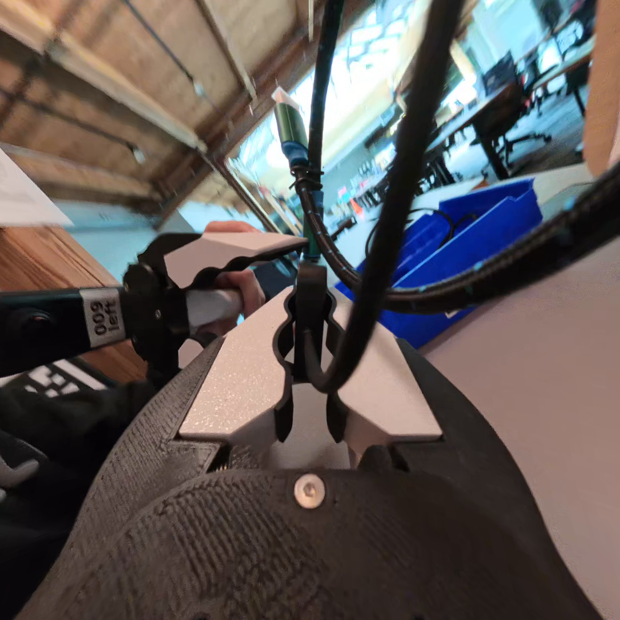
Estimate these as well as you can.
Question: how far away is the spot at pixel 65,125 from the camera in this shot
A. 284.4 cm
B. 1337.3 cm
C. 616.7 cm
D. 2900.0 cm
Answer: A

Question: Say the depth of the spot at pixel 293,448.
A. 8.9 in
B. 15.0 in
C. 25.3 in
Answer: B

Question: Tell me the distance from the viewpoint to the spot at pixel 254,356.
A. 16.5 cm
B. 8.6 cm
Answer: B

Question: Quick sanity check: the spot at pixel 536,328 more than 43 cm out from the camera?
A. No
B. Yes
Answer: A

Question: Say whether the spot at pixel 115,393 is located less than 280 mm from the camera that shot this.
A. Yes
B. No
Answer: B

